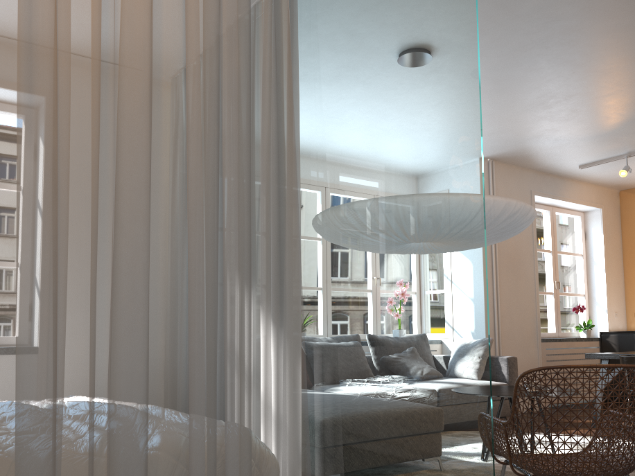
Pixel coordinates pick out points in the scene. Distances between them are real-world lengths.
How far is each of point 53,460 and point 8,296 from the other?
1.19ft

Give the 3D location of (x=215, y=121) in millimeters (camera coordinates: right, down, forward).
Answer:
(-265, -302, 1623)

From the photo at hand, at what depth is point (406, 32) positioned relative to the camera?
2.69 metres

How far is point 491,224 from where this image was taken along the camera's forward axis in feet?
12.0

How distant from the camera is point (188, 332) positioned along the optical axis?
1.56 m

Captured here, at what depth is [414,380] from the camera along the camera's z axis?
246cm

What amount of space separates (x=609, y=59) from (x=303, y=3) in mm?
2393

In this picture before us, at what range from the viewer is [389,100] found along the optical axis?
2.74 metres

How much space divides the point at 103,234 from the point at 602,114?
517 centimetres

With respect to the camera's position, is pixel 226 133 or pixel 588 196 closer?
pixel 226 133

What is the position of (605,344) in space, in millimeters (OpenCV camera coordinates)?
(3596, 1333, 7595)

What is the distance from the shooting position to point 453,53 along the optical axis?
245 centimetres

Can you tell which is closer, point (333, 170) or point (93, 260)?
point (93, 260)

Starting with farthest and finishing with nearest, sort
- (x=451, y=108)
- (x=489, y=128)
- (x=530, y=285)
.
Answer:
(x=530, y=285), (x=489, y=128), (x=451, y=108)

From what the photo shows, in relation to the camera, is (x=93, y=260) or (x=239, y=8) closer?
(x=93, y=260)

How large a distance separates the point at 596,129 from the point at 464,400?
4532mm

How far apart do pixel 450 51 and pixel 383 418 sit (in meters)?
1.52

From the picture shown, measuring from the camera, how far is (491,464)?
6.92 ft

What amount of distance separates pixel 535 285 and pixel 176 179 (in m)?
6.23

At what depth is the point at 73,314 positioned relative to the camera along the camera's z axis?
4.43ft

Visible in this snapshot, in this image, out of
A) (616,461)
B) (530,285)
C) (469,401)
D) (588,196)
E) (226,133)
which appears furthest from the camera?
(588,196)

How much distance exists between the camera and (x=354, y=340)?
279 centimetres

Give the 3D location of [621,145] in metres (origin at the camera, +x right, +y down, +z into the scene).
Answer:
(3.12, -0.95, 6.40)
